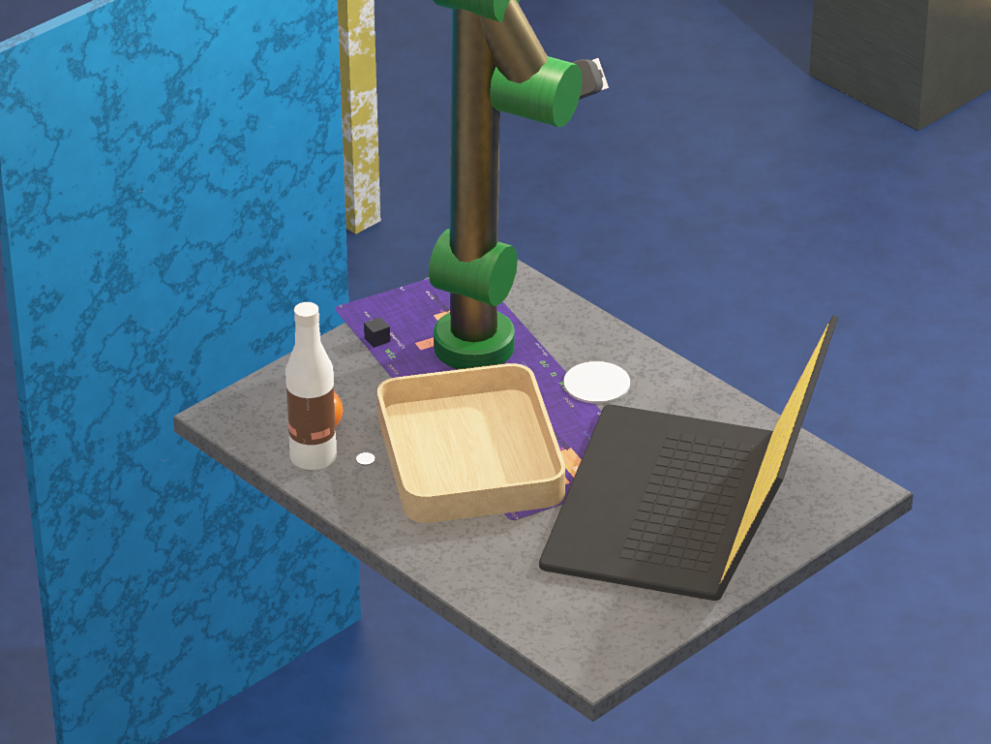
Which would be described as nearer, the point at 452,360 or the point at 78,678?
the point at 452,360

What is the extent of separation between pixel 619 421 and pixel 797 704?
1.066 m

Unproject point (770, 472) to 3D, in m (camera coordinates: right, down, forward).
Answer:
(0.333, 0.121, 4.166)

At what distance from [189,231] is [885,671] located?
54.06 inches

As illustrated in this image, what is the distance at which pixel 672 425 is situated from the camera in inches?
175.13

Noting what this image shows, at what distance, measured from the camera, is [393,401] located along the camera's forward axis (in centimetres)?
450.0

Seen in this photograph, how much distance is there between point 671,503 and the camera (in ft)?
14.176

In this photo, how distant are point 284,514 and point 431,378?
0.852 meters

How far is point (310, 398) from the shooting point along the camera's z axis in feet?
14.210

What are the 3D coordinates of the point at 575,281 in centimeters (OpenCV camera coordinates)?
(14.6, -16.5, 628.9)

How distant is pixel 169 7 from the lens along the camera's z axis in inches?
182.02

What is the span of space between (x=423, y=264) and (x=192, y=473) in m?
1.337

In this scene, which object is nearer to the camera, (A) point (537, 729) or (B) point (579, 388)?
(B) point (579, 388)

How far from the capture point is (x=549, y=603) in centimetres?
418.8

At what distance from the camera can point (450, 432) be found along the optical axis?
14.614 ft

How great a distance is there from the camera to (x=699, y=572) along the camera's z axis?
4.213m

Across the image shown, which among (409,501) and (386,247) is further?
(386,247)
